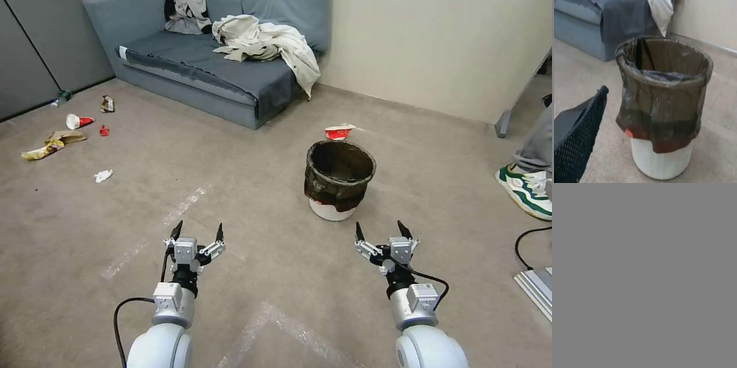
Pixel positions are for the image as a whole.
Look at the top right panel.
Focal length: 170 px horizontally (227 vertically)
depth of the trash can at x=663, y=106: 36.7 centimeters
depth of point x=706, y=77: 37.3 centimeters
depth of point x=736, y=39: 128.2 centimeters
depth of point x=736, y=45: 129.9 centimeters
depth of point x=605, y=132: 63.0 centimeters
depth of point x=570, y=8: 110.9 centimeters
